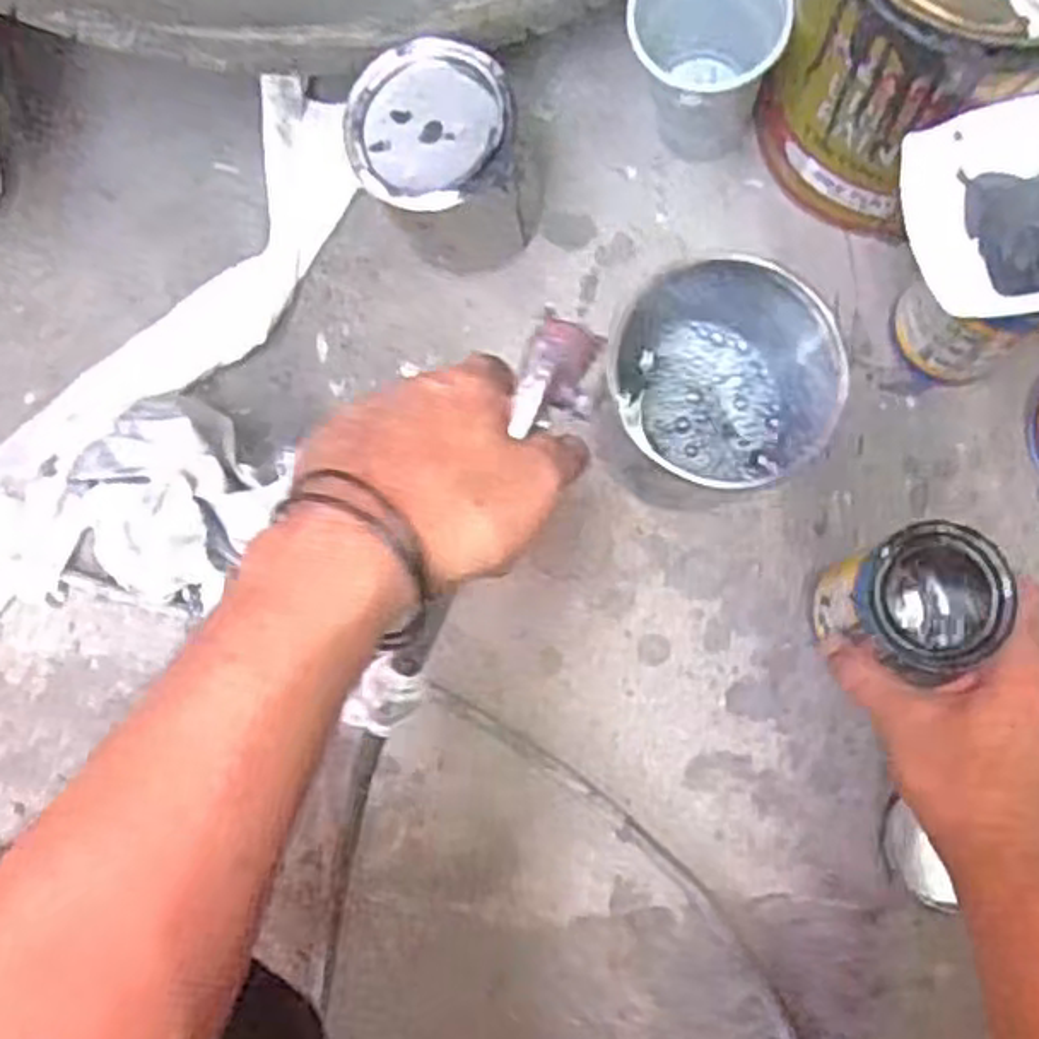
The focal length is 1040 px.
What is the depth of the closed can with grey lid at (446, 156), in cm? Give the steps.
Opposite edges: (441, 37), (441, 268)
Real span ~ 14.1 cm
Span in the image = 268 - 37 = 231 px
Distance from the camera = focal length * real span / span in the image = 1040 * 14.1 / 231 = 63.5 cm
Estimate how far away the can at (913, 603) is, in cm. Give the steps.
Opposite edges: (809, 605), (1018, 605)
Real span ~ 10.9 cm
Span in the image = 1018 - 809 = 209 px
Distance from the camera = focal length * real span / span in the image = 1040 * 10.9 / 209 = 54.2 cm
